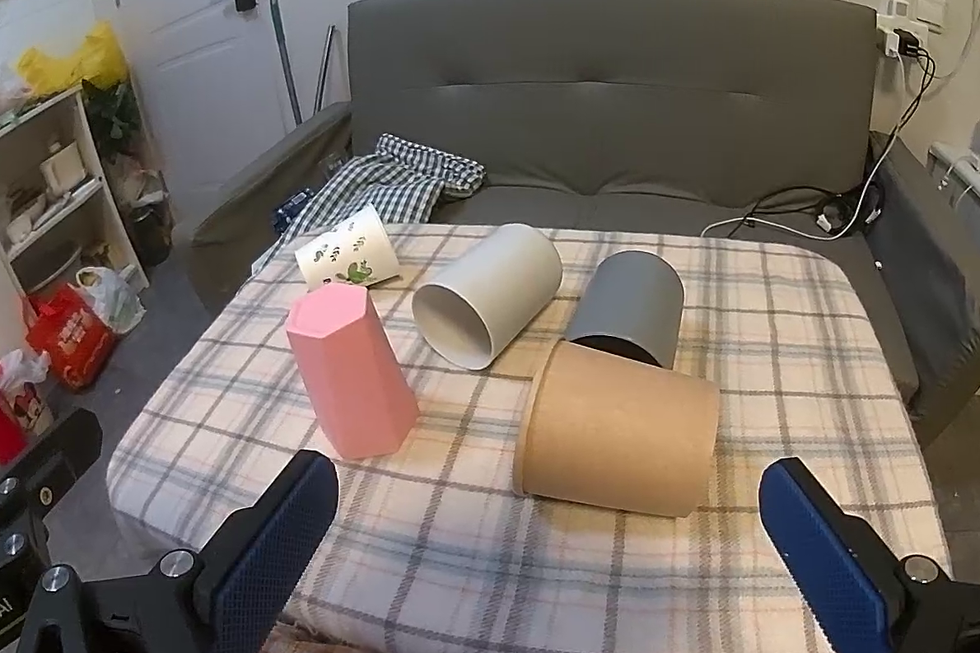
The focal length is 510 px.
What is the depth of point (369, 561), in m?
0.235
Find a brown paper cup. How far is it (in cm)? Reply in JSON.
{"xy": [618, 431], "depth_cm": 21.9}
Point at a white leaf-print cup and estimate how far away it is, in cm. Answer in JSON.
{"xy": [347, 258], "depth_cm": 39.7}
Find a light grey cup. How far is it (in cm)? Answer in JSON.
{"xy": [490, 293], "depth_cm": 32.4}
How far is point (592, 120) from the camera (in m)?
0.961
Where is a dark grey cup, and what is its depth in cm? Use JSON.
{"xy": [630, 305], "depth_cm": 29.6}
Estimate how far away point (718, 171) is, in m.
0.943
